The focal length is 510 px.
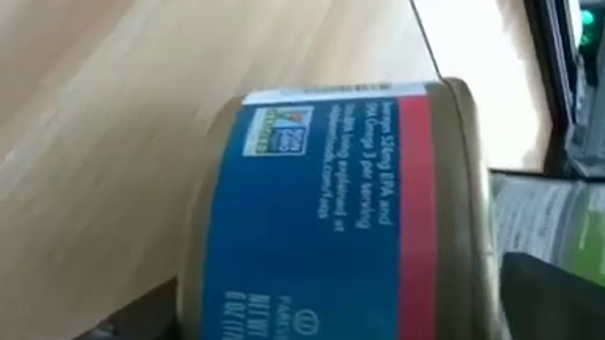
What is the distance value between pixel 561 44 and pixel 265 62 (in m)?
0.48

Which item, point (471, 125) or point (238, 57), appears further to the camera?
point (238, 57)

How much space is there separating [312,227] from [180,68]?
71 mm

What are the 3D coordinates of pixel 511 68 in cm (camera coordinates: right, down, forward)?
(19.0, -9.2, 46.7)

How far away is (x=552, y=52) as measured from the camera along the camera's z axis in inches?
20.66

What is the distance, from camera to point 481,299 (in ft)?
0.24

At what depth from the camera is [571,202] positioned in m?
0.18

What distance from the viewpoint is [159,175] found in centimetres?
13.0

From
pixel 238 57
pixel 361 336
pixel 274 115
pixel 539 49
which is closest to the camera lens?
pixel 361 336

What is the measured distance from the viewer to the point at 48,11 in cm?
14.0

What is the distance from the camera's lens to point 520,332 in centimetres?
9.7

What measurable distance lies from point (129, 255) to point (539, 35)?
0.50m

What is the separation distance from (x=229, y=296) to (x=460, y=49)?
0.33m

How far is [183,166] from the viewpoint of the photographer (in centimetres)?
13.5

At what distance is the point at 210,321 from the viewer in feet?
0.26

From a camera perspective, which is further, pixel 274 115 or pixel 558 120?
pixel 558 120

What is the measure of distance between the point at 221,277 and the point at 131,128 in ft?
0.19

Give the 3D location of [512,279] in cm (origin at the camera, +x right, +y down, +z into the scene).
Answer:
(4.2, 2.2, 10.0)

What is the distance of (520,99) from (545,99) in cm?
9.9

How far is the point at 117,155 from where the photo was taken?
12.0 centimetres

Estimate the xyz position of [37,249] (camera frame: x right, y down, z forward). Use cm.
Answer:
(-5.5, 1.7, 10.7)

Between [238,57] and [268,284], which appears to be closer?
[268,284]

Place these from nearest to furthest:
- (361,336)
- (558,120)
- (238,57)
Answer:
(361,336)
(238,57)
(558,120)
